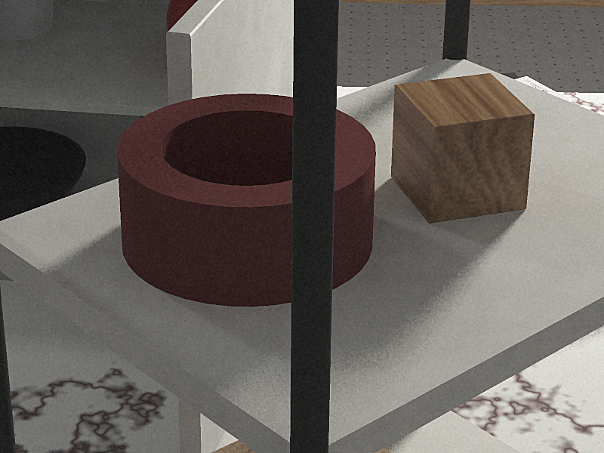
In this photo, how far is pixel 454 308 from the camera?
0.667 m

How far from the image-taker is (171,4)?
115.1 centimetres

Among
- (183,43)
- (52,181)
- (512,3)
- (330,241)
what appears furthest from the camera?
(512,3)

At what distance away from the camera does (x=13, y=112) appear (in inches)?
52.77

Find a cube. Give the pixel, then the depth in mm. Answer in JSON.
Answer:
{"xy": [461, 147], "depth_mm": 718}

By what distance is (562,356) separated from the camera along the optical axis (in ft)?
3.621

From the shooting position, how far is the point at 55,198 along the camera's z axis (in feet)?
4.058

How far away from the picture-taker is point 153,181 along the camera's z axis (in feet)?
2.173

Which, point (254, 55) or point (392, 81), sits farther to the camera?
point (254, 55)

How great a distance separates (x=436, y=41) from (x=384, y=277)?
3.413m

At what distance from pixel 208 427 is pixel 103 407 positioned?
3.99 inches

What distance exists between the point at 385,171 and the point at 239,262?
0.147 metres

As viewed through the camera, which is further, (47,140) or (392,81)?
(47,140)

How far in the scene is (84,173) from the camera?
1.328 metres

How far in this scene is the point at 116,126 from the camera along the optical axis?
4.377ft

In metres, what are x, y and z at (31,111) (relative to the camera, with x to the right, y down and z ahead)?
(-0.231, -0.098, 1.338)

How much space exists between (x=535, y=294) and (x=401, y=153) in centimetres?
11.3

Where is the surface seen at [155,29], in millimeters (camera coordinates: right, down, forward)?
(-115, -155, 1229)
